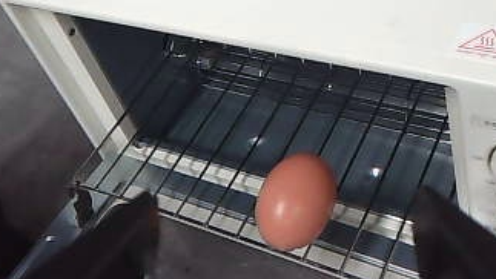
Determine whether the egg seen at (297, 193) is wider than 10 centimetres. no
